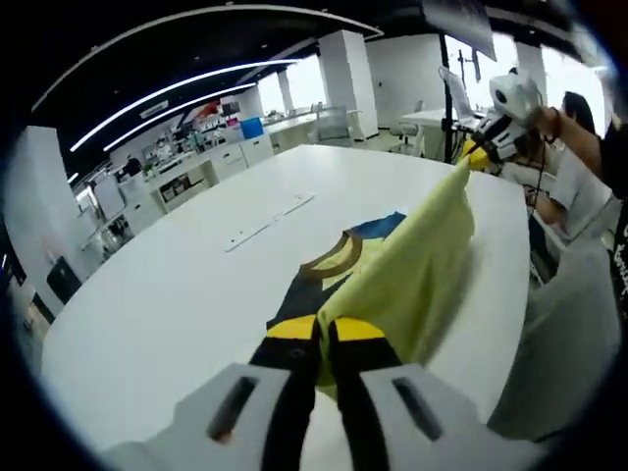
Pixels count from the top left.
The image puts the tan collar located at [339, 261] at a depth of 0.370 m.
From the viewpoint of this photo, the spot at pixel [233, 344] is 0.267 m away.
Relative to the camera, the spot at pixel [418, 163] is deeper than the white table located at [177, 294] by 0.316 m.
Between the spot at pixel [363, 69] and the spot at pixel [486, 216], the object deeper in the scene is the spot at pixel [363, 69].
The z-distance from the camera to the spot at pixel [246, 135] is 2.348 m.
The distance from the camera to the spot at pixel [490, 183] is 0.500 m.
